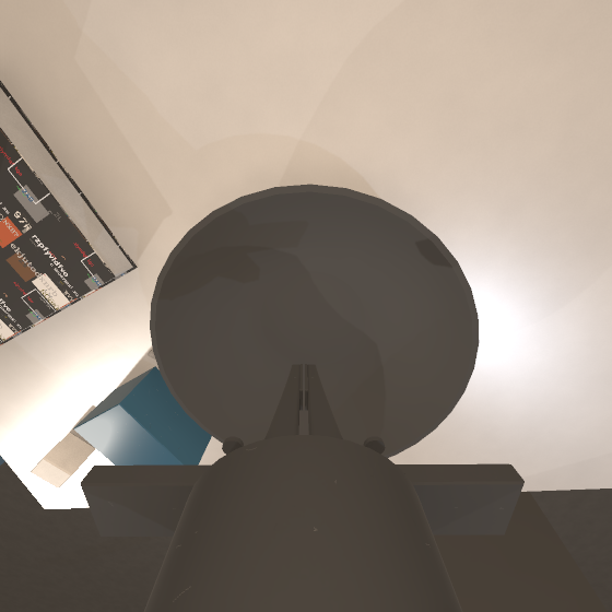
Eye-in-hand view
What's the spatial distance between the block at pixel (144, 426) and the bowl at pixel (319, 308) (inches)? Leave out the unit. 5.8
Can you tell if the cube at pixel (62, 460) is closer to the camera than the block at pixel (144, 426)? True or false? False.
How far are the surface at (454, 197) and the cube at pixel (62, 460) from each other (inches)? Leave out the unit. 14.6
What distance separates the surface at (363, 270) from the camera (inches)? Leave out the unit. 7.0
between the surface at (395, 39) and the surface at (454, 197) which is further from camera surface at (454, 197)
